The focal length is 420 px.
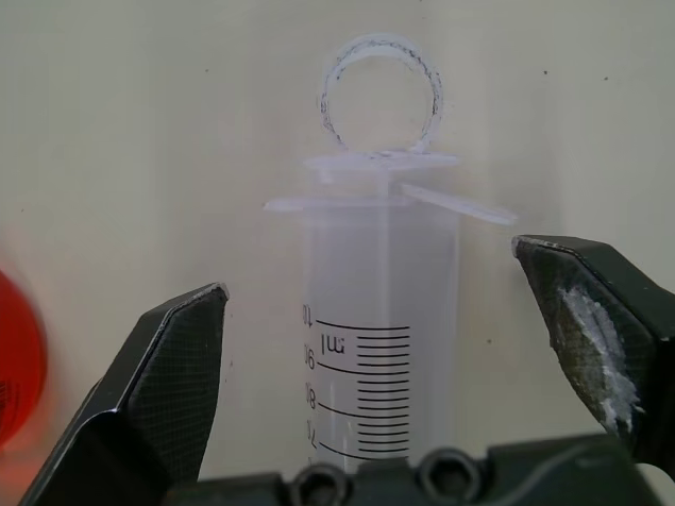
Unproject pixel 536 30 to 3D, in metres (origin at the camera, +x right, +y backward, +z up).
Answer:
(0.049, -0.103, 0.054)

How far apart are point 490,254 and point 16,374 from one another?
14.6cm

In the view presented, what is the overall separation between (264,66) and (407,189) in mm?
51

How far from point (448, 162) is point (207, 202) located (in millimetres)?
65

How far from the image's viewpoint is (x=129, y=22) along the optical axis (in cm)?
11.7

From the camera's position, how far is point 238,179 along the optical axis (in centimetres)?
11.4

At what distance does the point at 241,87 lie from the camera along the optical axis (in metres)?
0.112

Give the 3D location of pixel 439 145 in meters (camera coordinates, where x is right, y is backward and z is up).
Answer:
(0.026, -0.107, 0.027)

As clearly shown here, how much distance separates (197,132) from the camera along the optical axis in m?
0.116

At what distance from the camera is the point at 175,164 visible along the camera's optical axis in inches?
4.62

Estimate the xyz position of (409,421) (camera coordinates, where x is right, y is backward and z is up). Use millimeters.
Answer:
(16, -96, -38)

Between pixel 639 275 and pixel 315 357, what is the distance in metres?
0.066

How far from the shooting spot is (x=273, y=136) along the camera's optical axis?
0.367 feet

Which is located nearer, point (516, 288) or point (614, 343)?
point (614, 343)

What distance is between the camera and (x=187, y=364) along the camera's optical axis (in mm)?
79

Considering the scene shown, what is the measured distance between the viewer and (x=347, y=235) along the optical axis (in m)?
0.092

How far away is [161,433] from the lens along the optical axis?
6.7 cm

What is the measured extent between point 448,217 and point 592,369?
40mm

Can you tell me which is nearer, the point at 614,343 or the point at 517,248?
the point at 614,343

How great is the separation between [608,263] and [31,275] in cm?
15.3
